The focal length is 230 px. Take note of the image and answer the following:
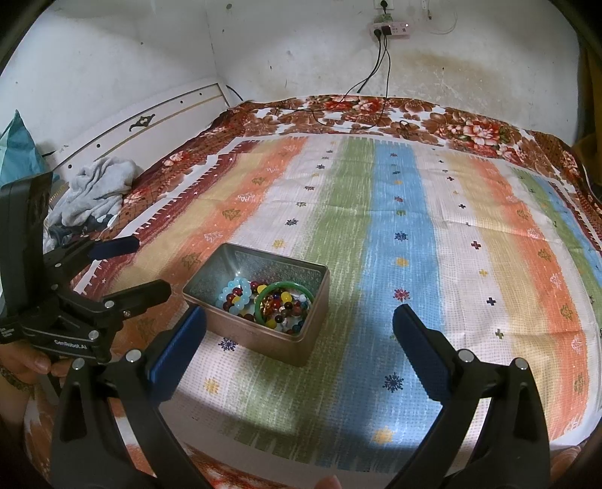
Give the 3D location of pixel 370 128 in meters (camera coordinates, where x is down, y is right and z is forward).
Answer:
(-0.435, 0.265, 0.771)

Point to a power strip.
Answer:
(391,28)

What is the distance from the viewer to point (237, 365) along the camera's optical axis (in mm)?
227

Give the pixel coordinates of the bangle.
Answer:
[283, 303]

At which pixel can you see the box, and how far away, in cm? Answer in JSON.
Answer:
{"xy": [260, 301], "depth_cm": 26.0}

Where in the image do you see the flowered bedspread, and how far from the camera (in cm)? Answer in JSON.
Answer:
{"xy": [450, 123], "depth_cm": 71.3}

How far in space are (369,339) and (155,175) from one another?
81.3cm

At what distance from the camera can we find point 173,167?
70.1 centimetres

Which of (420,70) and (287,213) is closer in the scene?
(287,213)

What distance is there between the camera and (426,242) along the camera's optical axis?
33.7 cm

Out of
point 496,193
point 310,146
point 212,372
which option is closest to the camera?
point 212,372

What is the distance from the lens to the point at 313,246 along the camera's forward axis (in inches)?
14.22

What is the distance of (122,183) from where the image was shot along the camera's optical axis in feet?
1.77

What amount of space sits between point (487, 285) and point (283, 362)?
0.992 ft

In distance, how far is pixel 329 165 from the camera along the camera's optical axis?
56.5 centimetres

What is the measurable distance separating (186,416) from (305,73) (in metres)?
1.33

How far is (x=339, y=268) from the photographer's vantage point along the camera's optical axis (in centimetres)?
32.5

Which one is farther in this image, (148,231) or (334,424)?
(148,231)

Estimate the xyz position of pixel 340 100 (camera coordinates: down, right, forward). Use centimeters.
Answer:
(-69.5, 19.3, 95.7)

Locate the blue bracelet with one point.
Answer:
(234, 294)

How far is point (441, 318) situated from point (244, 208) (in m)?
0.40

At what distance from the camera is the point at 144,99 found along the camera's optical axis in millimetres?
708
